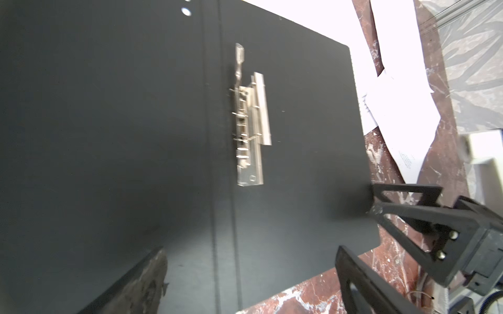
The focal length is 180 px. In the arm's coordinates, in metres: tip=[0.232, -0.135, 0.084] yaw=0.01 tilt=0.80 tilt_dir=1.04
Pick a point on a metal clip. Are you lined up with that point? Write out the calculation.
Metal clip: pixel (252, 117)
Going straight down, the gripper lands at: (211, 233)
Gap right in the image ≈ 0.031 m
Gap up in the image ≈ 0.101 m
Image right, in the arm's axes = (cos(yaw), sin(yaw)) = (cos(0.01), sin(0.01)) = (1.000, 0.010)
Image up, in the arm's axes = (-sin(yaw), cos(yaw)) = (-0.010, 1.000)
Move = gap right × image right + gap up × image up = 0.031 × (1.000, 0.010) + 0.101 × (-0.010, 1.000) = (0.030, 0.101) m
Goal = tip + move = (0.232, -0.135) + (0.030, 0.101) = (0.262, -0.034) m
Length of the move = √(0.030² + 0.101²) = 0.105 m
Lined up (within 0.02 m)? 0.105 ≥ 0.02, so no
